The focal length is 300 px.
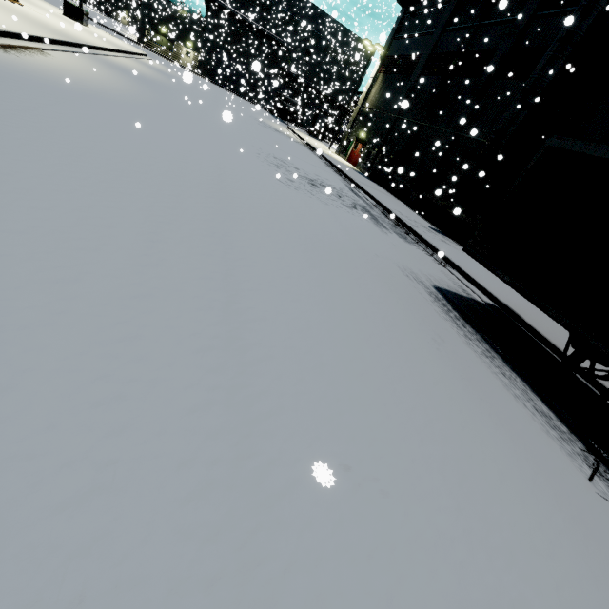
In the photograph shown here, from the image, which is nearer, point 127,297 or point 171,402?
point 171,402

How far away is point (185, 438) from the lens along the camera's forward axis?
219cm

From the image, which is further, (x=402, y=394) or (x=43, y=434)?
(x=402, y=394)

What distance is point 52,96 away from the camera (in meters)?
7.21

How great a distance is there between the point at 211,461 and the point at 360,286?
176 inches

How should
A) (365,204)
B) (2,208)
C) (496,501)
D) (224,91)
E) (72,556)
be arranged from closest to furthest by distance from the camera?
1. (72,556)
2. (496,501)
3. (2,208)
4. (365,204)
5. (224,91)

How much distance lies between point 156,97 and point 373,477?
16.9 meters

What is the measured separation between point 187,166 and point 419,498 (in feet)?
26.1

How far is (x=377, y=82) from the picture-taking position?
2906 cm

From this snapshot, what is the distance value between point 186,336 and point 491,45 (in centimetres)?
2461

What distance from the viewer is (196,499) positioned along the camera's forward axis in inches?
75.5

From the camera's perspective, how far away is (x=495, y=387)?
5.00 m

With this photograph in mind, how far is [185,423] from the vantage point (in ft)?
7.45

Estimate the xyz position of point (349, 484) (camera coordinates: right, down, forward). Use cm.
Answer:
(36, 146, 246)

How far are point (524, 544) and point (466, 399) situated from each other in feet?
5.95

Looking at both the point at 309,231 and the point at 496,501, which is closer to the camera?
the point at 496,501

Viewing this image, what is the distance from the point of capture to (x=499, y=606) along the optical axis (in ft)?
7.19

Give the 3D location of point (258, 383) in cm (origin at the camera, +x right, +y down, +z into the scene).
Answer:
(-44, 74, 289)

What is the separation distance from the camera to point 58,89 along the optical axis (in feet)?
25.9

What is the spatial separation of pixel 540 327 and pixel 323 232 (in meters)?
6.90

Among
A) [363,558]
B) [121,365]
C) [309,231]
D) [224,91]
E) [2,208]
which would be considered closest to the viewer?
[363,558]

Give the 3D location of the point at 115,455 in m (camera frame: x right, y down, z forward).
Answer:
(-1.19, 0.95, 1.92)

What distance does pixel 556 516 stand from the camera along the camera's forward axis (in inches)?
126
